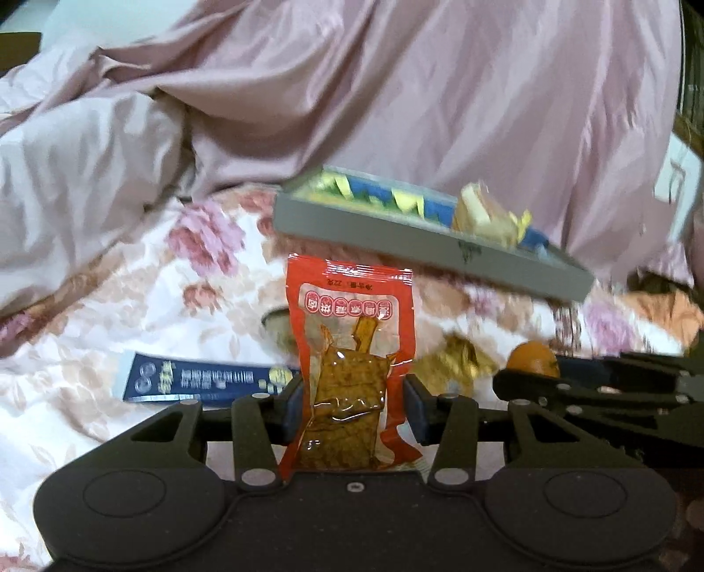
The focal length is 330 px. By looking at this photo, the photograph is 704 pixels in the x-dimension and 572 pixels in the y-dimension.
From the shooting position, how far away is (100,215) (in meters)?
0.252

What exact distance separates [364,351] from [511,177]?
591mm

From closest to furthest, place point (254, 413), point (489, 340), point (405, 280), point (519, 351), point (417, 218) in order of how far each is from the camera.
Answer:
1. point (254, 413)
2. point (519, 351)
3. point (405, 280)
4. point (489, 340)
5. point (417, 218)

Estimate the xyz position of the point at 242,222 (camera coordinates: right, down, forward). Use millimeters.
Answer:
(-124, -89, 339)

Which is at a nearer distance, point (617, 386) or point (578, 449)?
point (578, 449)

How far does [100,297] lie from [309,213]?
22.5 centimetres

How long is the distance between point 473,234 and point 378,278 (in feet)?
0.501

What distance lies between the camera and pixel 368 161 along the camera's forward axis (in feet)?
1.928

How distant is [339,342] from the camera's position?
16.5cm

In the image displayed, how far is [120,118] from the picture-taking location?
0.246 metres

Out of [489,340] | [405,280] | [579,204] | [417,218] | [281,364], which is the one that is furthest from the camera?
[579,204]

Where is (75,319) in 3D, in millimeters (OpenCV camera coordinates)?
(-243, 14, 208)

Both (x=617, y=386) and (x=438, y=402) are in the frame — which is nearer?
(x=438, y=402)

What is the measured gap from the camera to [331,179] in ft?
1.621

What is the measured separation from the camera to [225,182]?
42.6 cm

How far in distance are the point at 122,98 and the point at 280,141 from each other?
271mm

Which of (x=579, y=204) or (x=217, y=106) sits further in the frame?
(x=579, y=204)

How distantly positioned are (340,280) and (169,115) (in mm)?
341

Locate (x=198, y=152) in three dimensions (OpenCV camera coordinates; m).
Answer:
(-0.220, -0.211, 0.388)

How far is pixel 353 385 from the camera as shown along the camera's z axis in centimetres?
15.0

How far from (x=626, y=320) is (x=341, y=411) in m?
0.409

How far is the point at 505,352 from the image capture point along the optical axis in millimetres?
319

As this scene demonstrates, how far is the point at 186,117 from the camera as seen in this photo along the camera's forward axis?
354 mm
